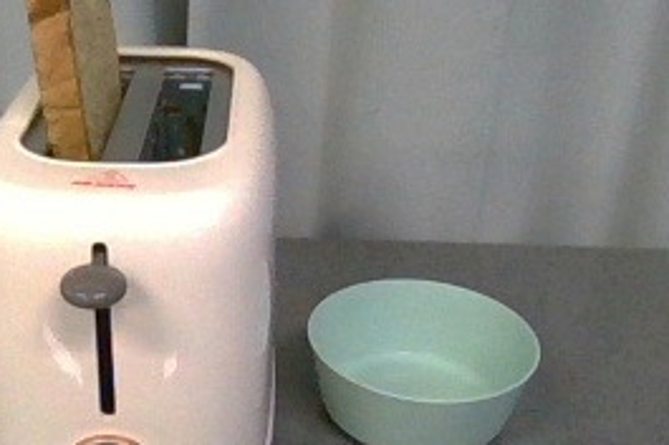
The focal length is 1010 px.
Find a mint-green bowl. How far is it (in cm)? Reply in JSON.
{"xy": [425, 362], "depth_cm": 58.0}
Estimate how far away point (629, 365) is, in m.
0.595
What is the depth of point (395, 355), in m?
0.583
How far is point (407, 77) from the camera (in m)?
0.667
